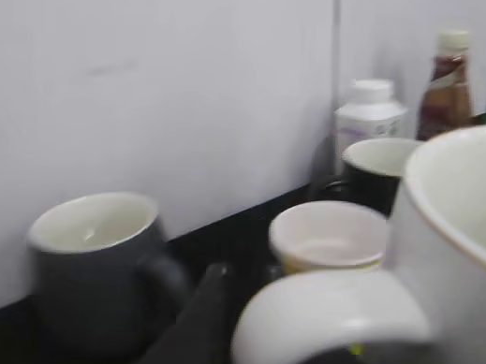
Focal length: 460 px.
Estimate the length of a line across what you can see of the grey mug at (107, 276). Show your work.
True span ≈ 9.5 cm
Opposite edges: (36, 308), (168, 250)
Span in the image = √((168 − 36)² + (308 − 250)²) = 144 px
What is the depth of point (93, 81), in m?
0.356
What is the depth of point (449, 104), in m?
0.524
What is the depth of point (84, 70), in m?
0.350
